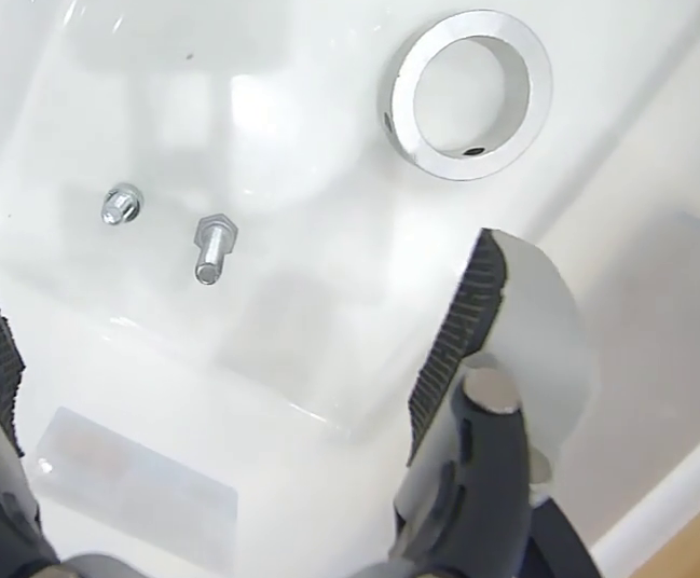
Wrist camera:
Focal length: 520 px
Tell me: the spot at (664, 188) or the spot at (202, 170), which is nearer the camera? -> Should be the spot at (202, 170).
From the camera's point of view, is the spot at (360, 246) or the spot at (607, 409) farther away? -> Probably the spot at (360, 246).
Say the depth of the spot at (402, 78). -> About 0.156 m from the camera.
What depth would a depth sensor at the camera report for the spot at (403, 82)? -> 0.156 m from the camera.
